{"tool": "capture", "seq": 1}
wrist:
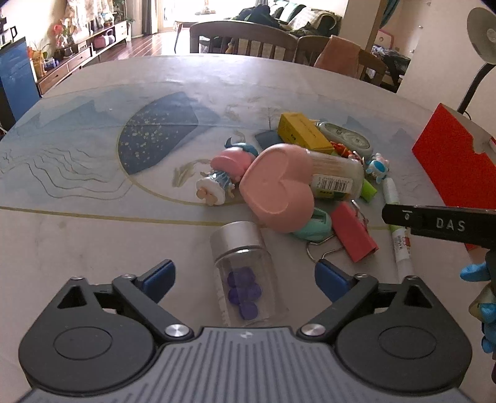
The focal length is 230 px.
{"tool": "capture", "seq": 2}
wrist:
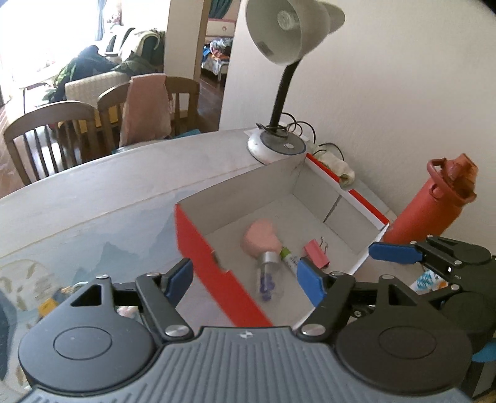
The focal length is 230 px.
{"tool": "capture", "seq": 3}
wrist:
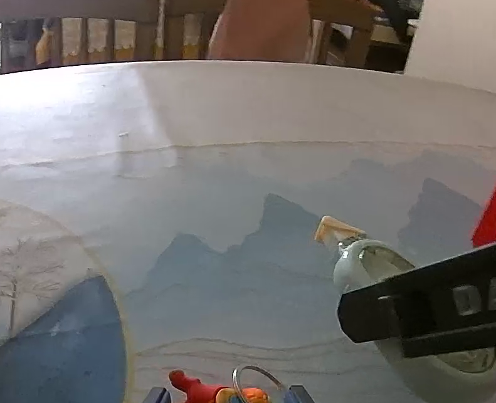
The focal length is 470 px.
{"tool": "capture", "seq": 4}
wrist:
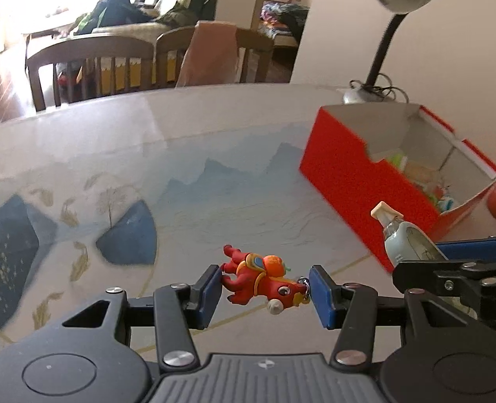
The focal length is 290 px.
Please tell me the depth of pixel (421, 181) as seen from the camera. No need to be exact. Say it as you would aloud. Three hundred eighty-three millimetres
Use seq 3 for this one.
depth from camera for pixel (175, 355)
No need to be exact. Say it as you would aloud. One hundred eighty-three millimetres
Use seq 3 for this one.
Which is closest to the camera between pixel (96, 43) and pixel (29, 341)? Pixel (29, 341)
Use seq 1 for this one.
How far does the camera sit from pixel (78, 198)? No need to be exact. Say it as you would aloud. One hundred ninety-two millimetres
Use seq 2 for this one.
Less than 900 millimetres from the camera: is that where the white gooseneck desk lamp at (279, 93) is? Yes
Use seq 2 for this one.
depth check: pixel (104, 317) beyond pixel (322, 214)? No
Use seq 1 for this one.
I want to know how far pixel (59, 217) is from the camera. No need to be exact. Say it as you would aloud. One hundred seventy-six millimetres
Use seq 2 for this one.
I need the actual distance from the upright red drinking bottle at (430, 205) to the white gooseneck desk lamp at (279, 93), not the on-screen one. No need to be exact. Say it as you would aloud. Four hundred twenty-six millimetres
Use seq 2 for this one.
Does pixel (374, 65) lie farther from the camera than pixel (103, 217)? Yes
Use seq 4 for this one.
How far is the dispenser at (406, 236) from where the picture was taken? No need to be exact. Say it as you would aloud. One hundred fifty-two millimetres
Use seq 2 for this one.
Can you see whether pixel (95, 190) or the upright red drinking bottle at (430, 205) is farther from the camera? Pixel (95, 190)
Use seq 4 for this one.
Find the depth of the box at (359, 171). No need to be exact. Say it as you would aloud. Three hundred twenty-three millimetres
